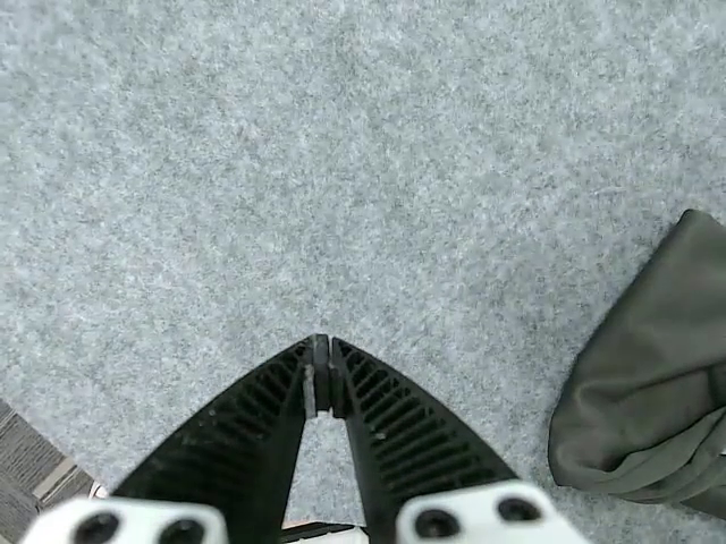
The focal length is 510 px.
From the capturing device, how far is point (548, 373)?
278mm

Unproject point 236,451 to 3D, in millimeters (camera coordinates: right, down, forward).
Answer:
(-20, 32, 91)

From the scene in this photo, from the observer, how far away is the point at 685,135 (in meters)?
0.260

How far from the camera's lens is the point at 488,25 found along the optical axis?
0.256m

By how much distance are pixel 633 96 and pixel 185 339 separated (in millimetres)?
264

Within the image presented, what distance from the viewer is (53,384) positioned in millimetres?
286

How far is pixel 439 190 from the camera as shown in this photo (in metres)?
0.267

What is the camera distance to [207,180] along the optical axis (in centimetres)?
27.0

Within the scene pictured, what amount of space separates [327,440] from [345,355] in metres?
0.177

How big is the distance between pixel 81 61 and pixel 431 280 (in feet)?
0.698

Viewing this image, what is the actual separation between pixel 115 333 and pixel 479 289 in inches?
7.81

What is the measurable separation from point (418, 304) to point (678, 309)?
136mm

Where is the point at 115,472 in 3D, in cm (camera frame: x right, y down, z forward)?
(-13.2, 11.5, 29.1)

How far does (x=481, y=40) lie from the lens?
0.257 m

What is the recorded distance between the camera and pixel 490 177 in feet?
0.870

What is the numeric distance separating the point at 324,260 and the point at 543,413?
0.475 feet

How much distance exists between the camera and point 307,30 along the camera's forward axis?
259mm

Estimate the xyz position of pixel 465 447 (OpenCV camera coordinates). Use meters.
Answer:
(0.020, 0.031, 0.090)
